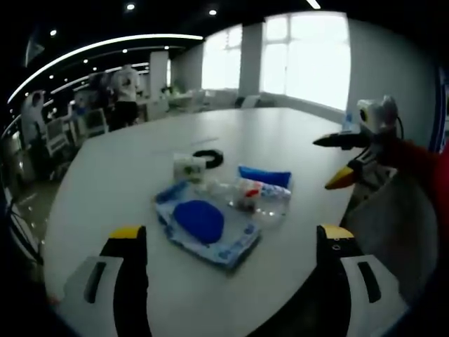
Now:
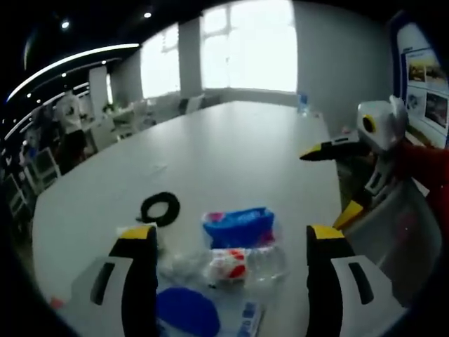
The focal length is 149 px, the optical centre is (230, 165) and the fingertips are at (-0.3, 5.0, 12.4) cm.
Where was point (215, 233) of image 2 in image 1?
[246, 175]
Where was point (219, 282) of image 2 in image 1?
[235, 204]
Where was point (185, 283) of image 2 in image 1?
[209, 200]
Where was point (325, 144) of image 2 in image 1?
[333, 134]
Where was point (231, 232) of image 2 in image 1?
[258, 177]
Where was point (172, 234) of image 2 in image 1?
[212, 174]
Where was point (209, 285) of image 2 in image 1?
[226, 204]
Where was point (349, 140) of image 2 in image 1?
[352, 132]
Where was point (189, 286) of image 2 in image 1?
[211, 202]
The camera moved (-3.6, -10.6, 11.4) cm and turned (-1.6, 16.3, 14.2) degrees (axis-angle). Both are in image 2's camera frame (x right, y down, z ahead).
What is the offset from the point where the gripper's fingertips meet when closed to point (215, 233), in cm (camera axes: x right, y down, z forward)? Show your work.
Match in image 1: (246, 175)
Lens distortion: too large to triangulate
Depth ~ 24.9 cm
Right of the camera ~ -2.6 cm
Down from the camera ~ 12.4 cm
From the fingertips = (right, down, depth) - fingertips = (-2.6, 12.4, 24.9) - (-0.3, 5.0, 12.4) = (-2.3, 7.4, 12.5) cm
Between the fingers? no
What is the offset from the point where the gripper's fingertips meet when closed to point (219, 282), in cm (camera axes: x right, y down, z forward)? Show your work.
Match in image 1: (235, 204)
Lens distortion: too large to triangulate
Depth ~ 17.5 cm
Right of the camera ~ -1.7 cm
Down from the camera ~ 18.0 cm
From the fingertips = (right, down, depth) - fingertips = (-1.7, 18.0, 17.5) - (-0.3, 5.0, 12.4) = (-1.4, 13.0, 5.1) cm
Between the fingers? no
